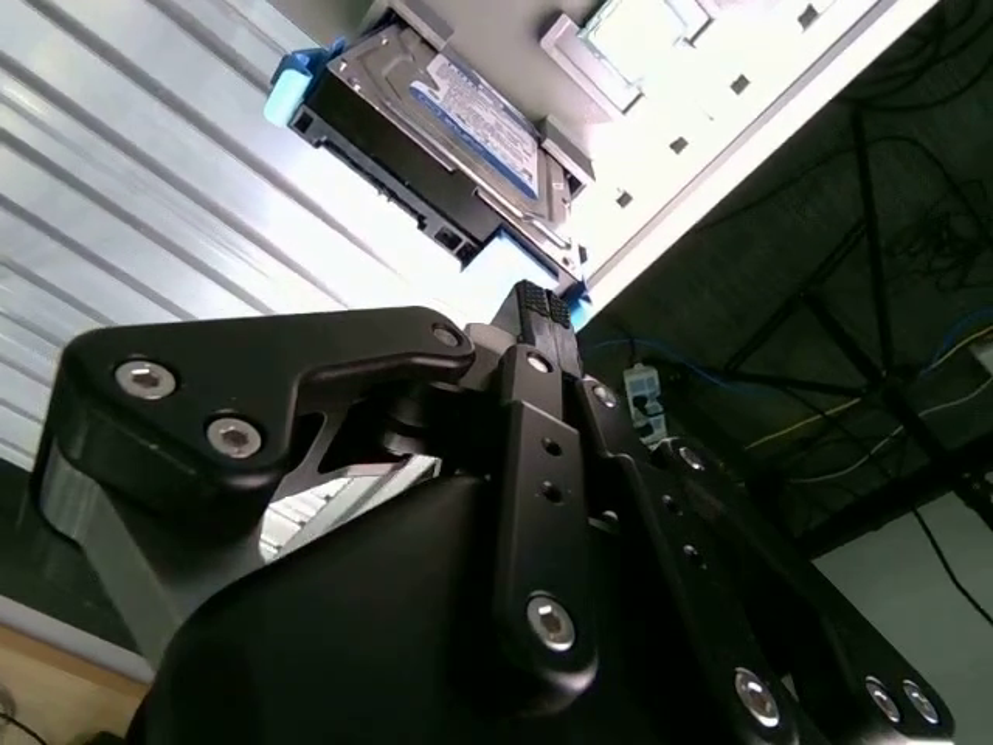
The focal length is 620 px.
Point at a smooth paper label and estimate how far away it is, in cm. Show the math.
Pixel: (480, 126)
Edge pixels: (425, 70), (535, 165)
Span in pixels = sqrt((535 - 425)^2 + (165 - 70)^2) = 145 px
Actual span: about 5.7 cm
Depth = focal length * actual span / span in pixels = 620 * 5.7 / 145 = 24.4 cm
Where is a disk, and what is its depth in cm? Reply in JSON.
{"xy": [427, 110], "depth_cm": 20.1}
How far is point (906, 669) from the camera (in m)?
0.089
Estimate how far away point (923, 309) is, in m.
1.275
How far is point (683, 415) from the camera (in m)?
1.425
